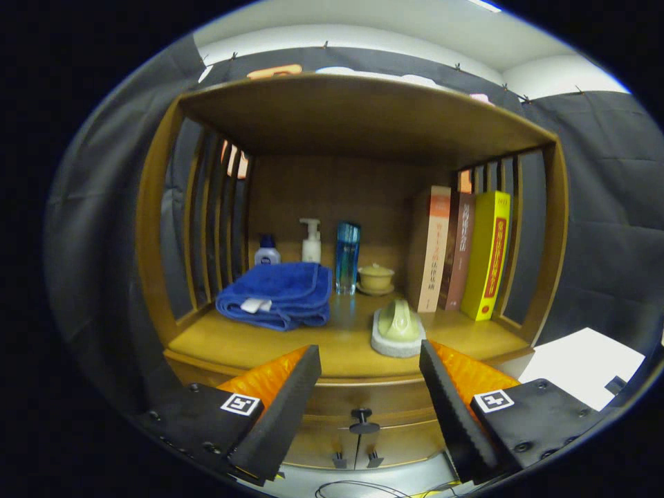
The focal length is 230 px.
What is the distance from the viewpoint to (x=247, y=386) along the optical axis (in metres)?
0.086

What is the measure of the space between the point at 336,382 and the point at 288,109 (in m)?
0.423

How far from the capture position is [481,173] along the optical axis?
0.437 m

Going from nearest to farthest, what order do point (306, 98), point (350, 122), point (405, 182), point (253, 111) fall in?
point (306, 98)
point (253, 111)
point (350, 122)
point (405, 182)

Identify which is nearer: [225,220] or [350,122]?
[350,122]

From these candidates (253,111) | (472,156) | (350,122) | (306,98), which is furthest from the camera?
(472,156)

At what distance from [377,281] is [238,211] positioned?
37.9 centimetres

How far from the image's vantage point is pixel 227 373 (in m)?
0.212

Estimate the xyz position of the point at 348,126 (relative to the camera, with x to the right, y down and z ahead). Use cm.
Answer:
(1.9, -24.6, 34.3)

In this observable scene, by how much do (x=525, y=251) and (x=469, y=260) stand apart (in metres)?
0.750

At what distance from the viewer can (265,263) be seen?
0.524 m

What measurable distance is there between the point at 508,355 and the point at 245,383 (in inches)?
13.38

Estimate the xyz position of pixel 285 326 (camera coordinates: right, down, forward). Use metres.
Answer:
(-0.075, 0.135, 0.325)

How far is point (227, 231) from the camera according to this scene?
461 mm

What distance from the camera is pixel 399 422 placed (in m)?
0.213

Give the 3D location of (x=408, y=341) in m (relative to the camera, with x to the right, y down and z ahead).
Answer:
(0.096, 0.138, 0.259)

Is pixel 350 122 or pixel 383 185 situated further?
pixel 383 185

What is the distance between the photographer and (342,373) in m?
0.229

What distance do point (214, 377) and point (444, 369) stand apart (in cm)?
27.2

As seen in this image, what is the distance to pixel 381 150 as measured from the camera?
1.499 ft

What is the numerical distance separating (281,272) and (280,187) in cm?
27.5

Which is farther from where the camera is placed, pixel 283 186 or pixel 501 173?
pixel 283 186

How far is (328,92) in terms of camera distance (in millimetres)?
223
